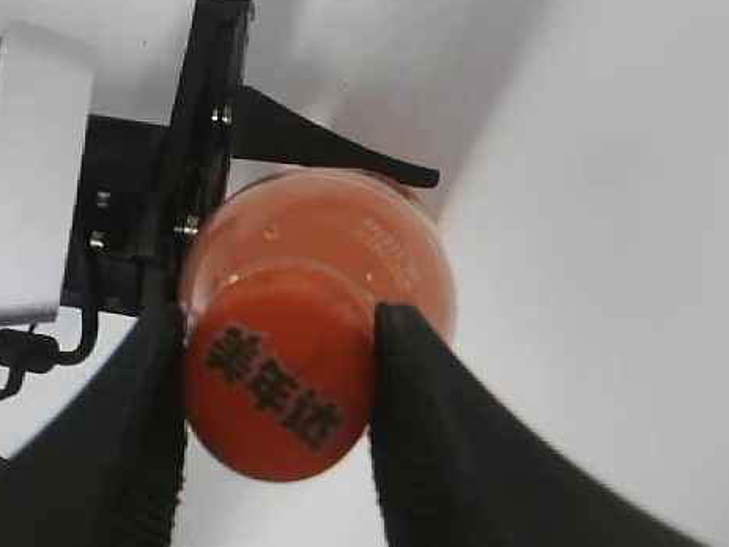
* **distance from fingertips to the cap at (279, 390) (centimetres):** 1.3
